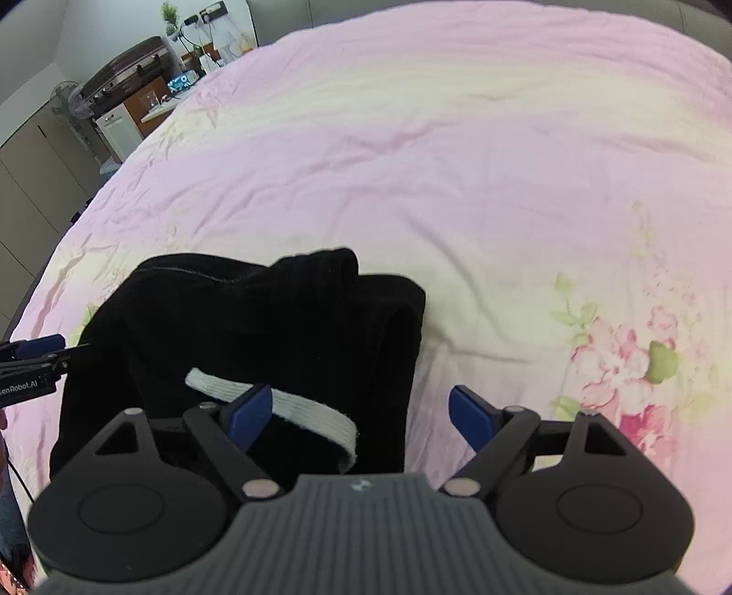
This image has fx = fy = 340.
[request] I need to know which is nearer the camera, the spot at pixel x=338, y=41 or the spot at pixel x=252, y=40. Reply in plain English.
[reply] Of the two, the spot at pixel x=338, y=41 and the spot at pixel x=252, y=40, the one nearest the camera is the spot at pixel x=338, y=41.
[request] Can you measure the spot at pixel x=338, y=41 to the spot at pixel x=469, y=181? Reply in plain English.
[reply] The segment joining the spot at pixel x=338, y=41 and the spot at pixel x=469, y=181 has a length of 22.2 in.
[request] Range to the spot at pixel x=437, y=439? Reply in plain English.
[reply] The range from the camera to the spot at pixel x=437, y=439 is 8.2 in.
